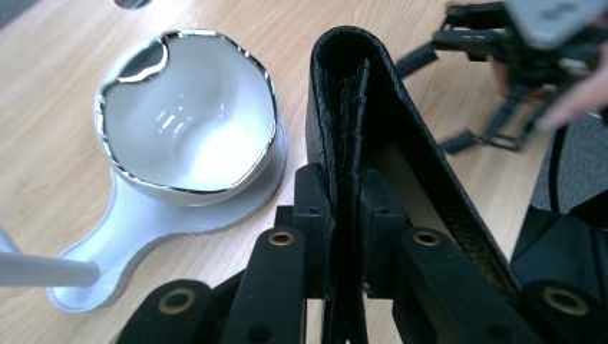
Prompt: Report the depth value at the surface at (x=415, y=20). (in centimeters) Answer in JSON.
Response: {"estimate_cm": 38.8}

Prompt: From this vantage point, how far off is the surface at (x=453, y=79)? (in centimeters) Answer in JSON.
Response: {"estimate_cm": 35.6}

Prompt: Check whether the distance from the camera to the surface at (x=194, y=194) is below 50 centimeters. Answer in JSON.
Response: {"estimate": true}

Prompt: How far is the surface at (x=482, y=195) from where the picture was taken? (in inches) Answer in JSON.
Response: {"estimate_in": 12.0}

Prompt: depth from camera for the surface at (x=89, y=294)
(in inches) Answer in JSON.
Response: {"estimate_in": 9.9}

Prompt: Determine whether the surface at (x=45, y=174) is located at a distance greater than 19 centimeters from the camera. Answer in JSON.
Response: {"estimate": true}

